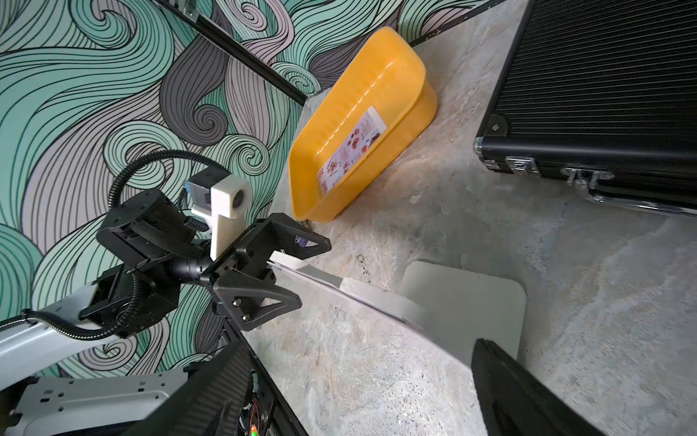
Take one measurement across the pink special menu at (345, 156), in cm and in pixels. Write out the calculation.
True span ≈ 20.3 cm
Opposite edges: (320, 187), (379, 116)
Apparent span = √((379 − 320)² + (187 − 116)²) = 92 px
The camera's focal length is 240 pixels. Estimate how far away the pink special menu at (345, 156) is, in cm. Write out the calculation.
Depth = focal length × true span ÷ apparent span = 240 × 20.3 ÷ 92 = 53.0 cm
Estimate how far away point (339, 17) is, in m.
0.554
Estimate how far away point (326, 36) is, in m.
0.612
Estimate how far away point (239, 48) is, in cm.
72.9
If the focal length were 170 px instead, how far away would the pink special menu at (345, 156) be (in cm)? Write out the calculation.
Depth = focal length × true span ÷ apparent span = 170 × 20.3 ÷ 92 = 37.5 cm
